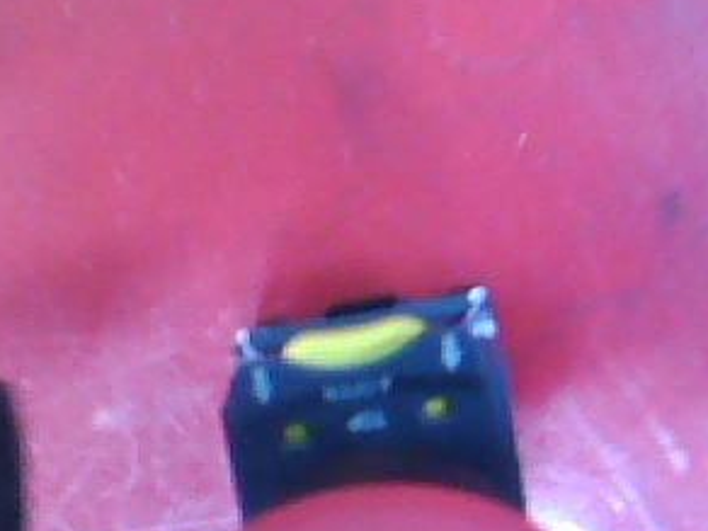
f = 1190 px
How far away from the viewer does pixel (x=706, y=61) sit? Estimated at 5.9 inches.
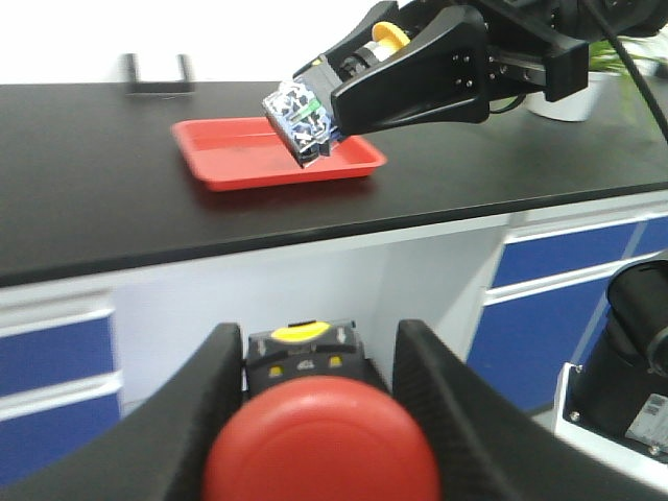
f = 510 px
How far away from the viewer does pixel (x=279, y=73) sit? Estimated at 53.9 inches.
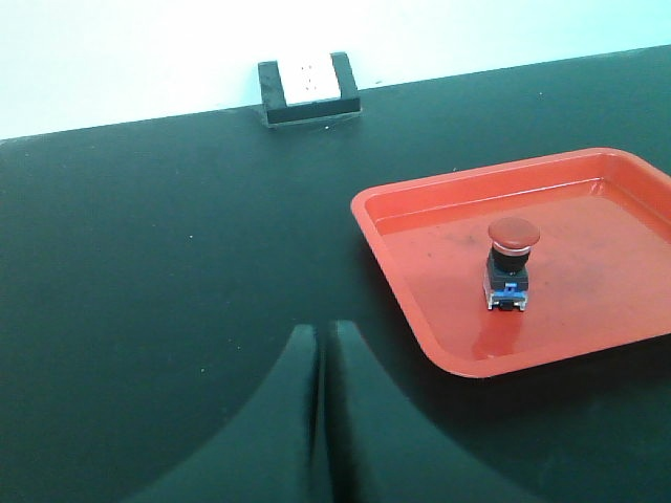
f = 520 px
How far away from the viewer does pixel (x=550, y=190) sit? Estimated at 23.0 inches.
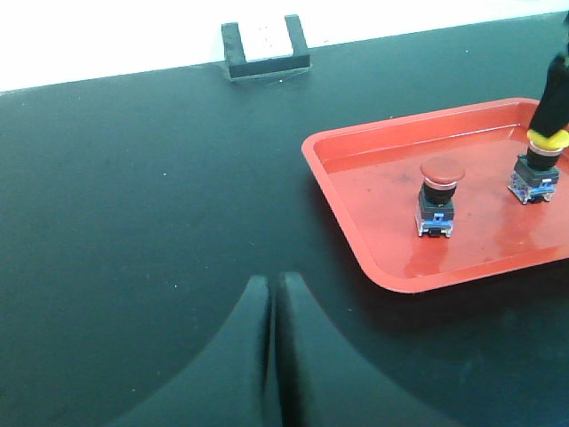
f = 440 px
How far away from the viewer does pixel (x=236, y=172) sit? Estimated at 21.6 inches.
